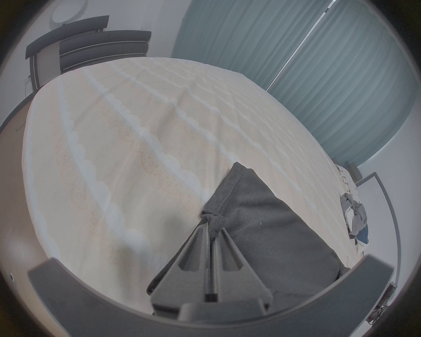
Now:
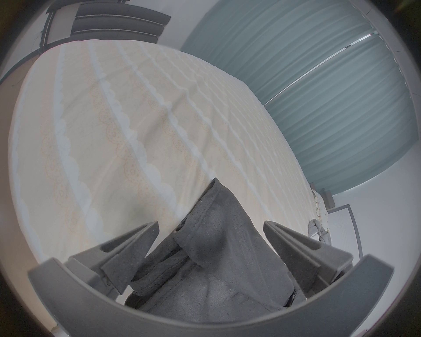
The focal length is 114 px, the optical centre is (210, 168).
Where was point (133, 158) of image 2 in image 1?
[149, 151]
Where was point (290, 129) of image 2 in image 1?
[299, 108]
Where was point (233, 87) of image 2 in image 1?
[231, 78]
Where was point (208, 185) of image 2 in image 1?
[231, 167]
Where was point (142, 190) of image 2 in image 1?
[163, 180]
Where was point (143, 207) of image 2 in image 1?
[166, 196]
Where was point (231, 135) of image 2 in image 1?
[242, 119]
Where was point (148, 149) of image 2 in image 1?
[163, 141]
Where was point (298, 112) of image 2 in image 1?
[302, 88]
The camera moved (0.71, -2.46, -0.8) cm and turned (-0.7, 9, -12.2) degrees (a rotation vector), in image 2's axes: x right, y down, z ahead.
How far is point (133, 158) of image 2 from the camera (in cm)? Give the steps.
Match in image 1: (149, 151)
Lens distortion: too large to triangulate
Estimated depth ≈ 11.1 cm
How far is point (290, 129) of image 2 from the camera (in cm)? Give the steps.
Match in image 1: (299, 108)
Lens distortion: too large to triangulate
Estimated depth ≈ 116.8 cm
